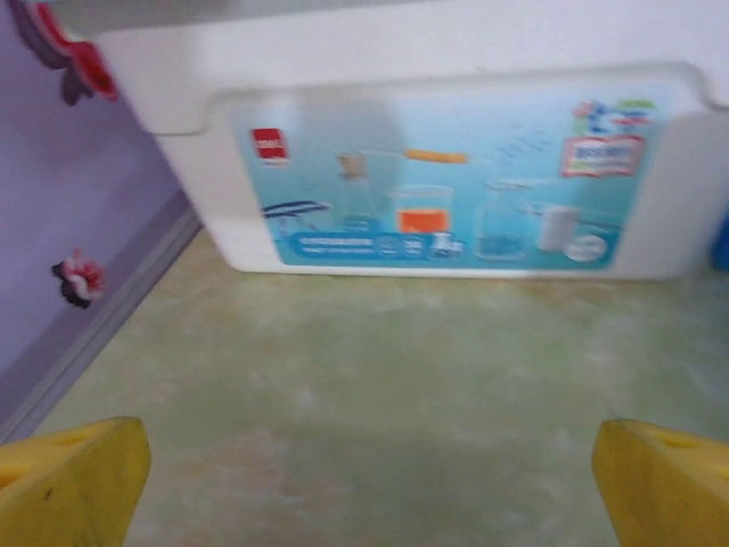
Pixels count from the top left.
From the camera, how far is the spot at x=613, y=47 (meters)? ~0.155 meters
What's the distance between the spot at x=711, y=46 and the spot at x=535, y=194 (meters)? ~0.079 meters
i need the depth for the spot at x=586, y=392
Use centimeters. ~20.1 centimeters
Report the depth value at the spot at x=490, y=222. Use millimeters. ~223 millimeters
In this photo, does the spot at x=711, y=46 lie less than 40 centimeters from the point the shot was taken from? Yes
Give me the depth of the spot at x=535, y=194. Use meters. ~0.207 meters
